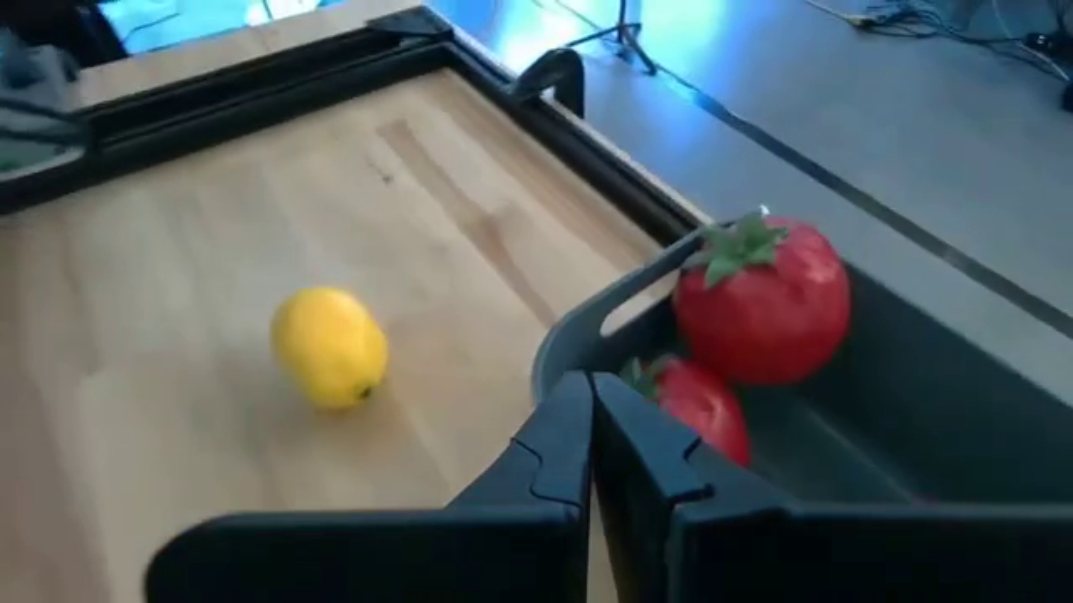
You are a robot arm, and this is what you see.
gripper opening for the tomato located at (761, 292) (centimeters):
6.4
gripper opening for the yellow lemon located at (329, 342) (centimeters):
4.4
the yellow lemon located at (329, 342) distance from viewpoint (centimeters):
24.8
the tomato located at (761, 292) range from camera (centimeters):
19.6
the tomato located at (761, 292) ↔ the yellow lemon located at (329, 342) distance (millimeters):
186
